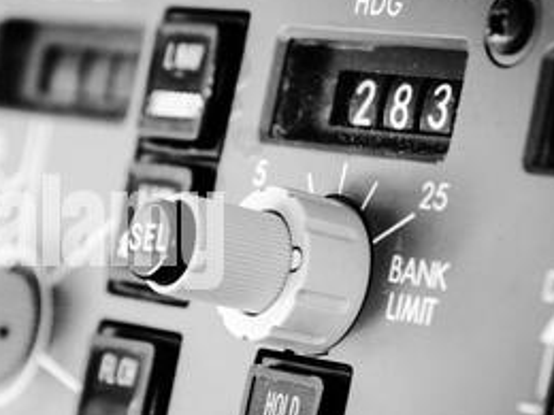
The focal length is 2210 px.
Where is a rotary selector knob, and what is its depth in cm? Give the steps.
Location: (258, 262)
Opposite edges: (128, 233), (367, 286)
Size in pixels = √((367 − 128)² + (286 − 233)²) = 245 px
Real size ≈ 2.9 cm
Distance = focal length × real size ÷ size in pixels = 2210 × 2.9 ÷ 245 = 26.2 cm
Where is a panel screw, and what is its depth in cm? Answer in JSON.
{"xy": [512, 24], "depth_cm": 26.0}
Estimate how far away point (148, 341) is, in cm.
28.3
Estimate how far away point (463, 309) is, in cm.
25.7
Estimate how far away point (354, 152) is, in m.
0.270
